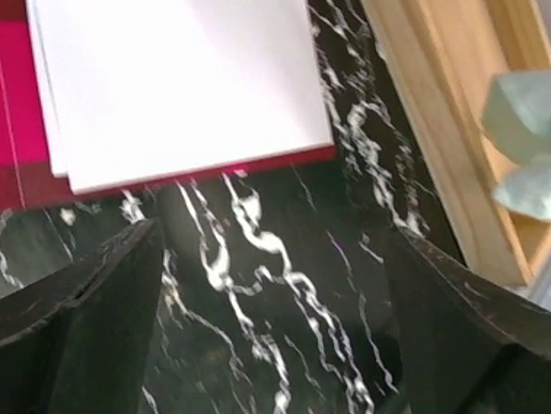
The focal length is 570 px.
What's the distance to the point at x=200, y=263 from the camera position? Give it in cm.
about 34.9 centimeters

quick q: the point at x=236, y=108 under 70 centimeters from the cam?
yes

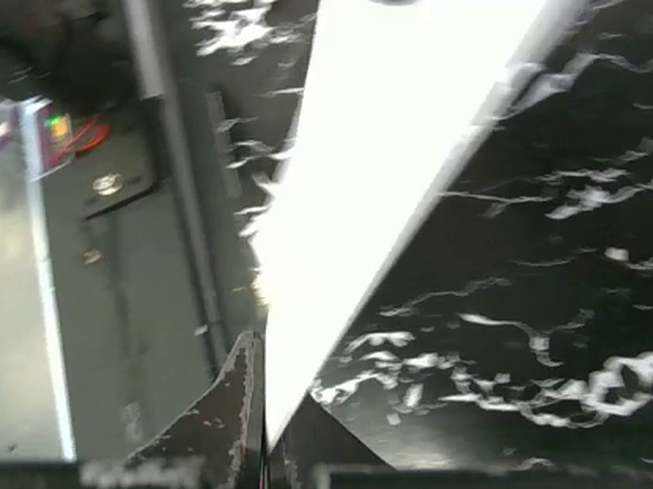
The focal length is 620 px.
What's the distance to the point at x=515, y=318 from the camera position? Give it in cm.
about 32.8 centimeters

quick q: the point at x=518, y=222 under 17 centimeters from the cam?
no

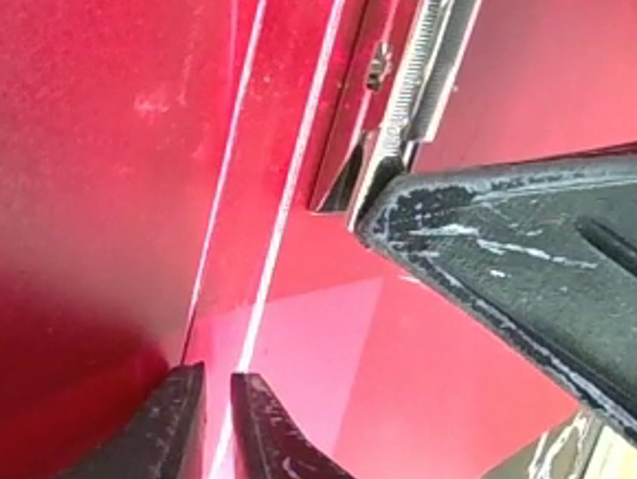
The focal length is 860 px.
What's the distance to the point at x=609, y=451 from the camera position? Give it in cm.
about 46.5 centimeters

quick q: the point at x=515, y=157 under 13 centimeters from the cam?
no

